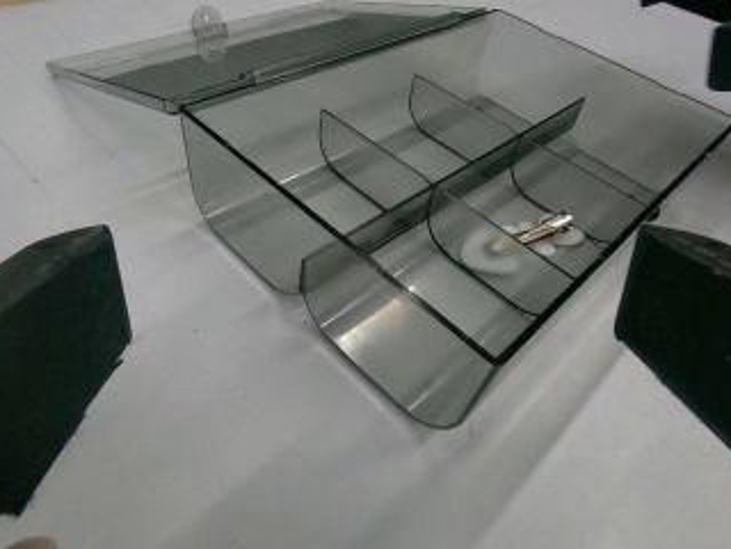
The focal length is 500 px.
- How far back from the lens is the point at (x=670, y=170)? In cm, please. Number only.
= 22.8
- Between the point at (x=46, y=28) and the metal clip at pixel (x=540, y=234), how far is it? In cm, please. Number only.
= 27.1
- How far do you reckon the point at (x=677, y=216) is from the point at (x=608, y=142)? In cm, please. Number only.
= 4.6
- Of the metal clip at pixel (x=540, y=234) and the point at (x=46, y=28), which is a longer way from the camera?
= point at (x=46, y=28)
- Need the closer of the point at (x=608, y=142) and the point at (x=464, y=321) to the camera.
= point at (x=464, y=321)
- What's the depth to the point at (x=58, y=218)? In cm, please. Number only.
= 16.9
- Find the difference in distance from the camera, the point at (x=677, y=216) versus the point at (x=599, y=456). In cm, please. Number only.
= 8.9
- how far is it the point at (x=464, y=321) to the point at (x=58, y=218)
In cm, please. Number only.
= 14.6
